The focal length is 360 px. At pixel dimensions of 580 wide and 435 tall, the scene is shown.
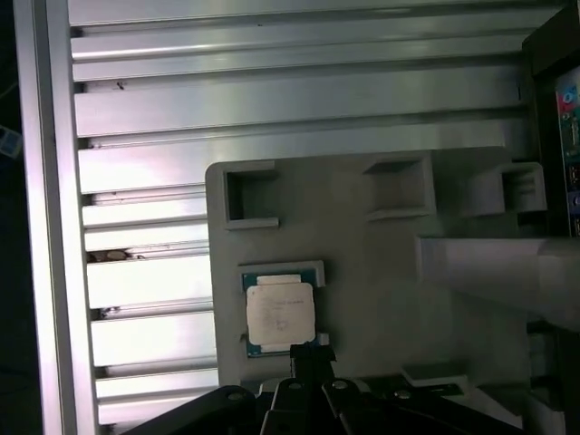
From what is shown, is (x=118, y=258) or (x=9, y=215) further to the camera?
(x=9, y=215)

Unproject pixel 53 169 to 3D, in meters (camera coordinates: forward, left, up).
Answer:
(0.248, 0.166, 0.036)

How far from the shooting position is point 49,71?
25.2cm

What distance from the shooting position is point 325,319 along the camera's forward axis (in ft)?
0.80

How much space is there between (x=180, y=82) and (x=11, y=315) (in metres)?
1.13

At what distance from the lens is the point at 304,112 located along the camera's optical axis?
25.5 centimetres

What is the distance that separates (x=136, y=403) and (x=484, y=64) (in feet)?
1.15

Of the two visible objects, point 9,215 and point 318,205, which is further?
point 9,215

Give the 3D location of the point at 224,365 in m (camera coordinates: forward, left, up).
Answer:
(0.241, 0.044, -0.097)

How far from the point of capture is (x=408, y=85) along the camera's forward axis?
258 millimetres

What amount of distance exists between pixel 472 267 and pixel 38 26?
321 mm

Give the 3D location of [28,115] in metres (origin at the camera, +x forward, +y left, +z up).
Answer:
(0.247, 0.182, 0.074)

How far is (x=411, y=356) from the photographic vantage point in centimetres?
24.8

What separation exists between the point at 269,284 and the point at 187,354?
8.0 cm

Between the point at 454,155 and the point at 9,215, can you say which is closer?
the point at 454,155

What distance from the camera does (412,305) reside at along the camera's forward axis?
0.815 ft

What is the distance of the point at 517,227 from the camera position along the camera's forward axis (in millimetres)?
255

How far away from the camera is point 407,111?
258 millimetres

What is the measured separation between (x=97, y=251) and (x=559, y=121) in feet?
1.09

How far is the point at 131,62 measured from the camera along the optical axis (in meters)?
0.25

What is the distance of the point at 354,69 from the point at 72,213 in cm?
22.4
